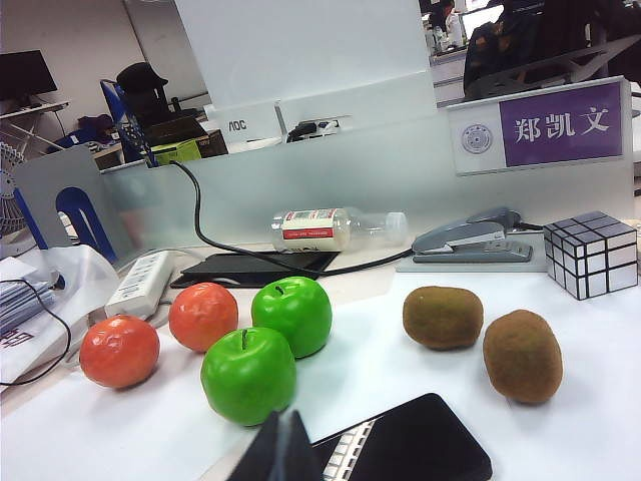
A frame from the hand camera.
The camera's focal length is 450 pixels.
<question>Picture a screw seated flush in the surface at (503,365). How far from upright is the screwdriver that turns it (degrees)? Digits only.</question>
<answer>68</answer>
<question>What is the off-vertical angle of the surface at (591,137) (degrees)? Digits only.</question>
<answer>2</answer>
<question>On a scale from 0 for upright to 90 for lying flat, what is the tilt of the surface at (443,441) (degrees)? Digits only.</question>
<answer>89</answer>
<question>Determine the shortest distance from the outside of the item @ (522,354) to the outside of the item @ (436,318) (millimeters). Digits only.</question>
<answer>42</answer>
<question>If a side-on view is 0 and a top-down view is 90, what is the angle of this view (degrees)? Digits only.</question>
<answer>22</answer>
